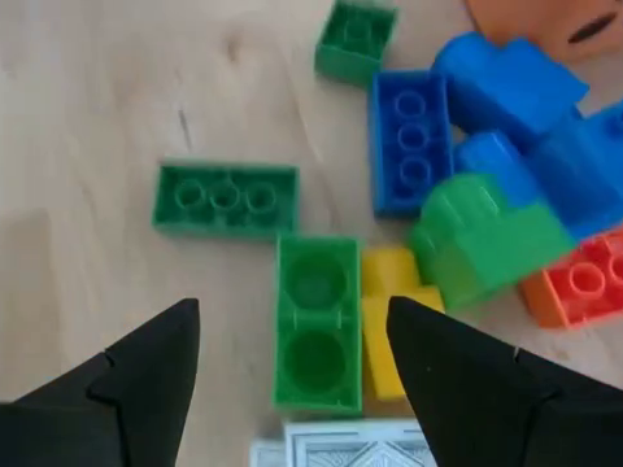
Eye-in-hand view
Question: Measured perpendicular to the gripper's pointing axis, is the green two-stud plastic block at 317,321 more than 5 cm away? Reply YES or NO.
Answer: NO

Question: Say the robot moves its gripper 2.1 cm forward in the direction it's pointing. Would the fingertips end up past where they'd be level with the yellow block at 391,276? Reply YES or NO.
Answer: NO

Question: Would the gripper's fingertips stop short of the green two-stud plastic block at 317,321 on a forward move of 7 cm? Reply YES or NO.
Answer: NO

Question: right or left: the yellow block at 391,276 position relative to gripper in the photo?
Answer: right

